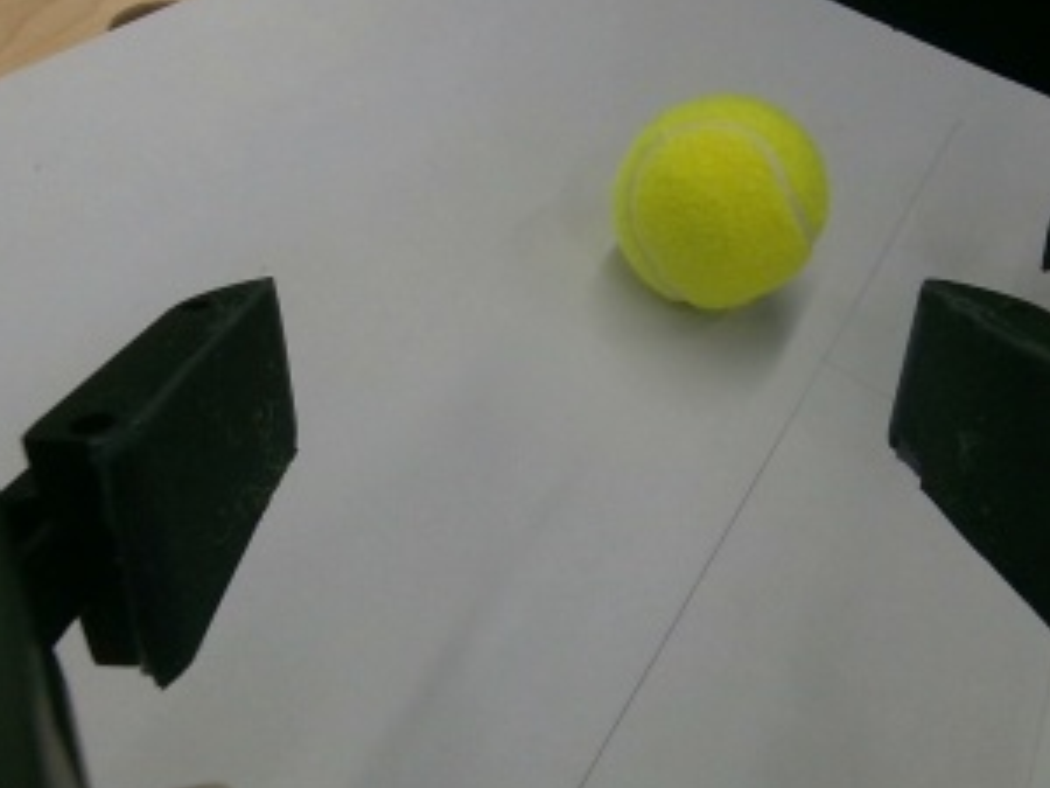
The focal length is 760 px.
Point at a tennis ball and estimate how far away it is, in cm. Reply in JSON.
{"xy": [719, 187], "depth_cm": 21.6}
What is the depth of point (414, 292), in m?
0.25
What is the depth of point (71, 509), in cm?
6.7
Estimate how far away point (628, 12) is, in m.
0.38
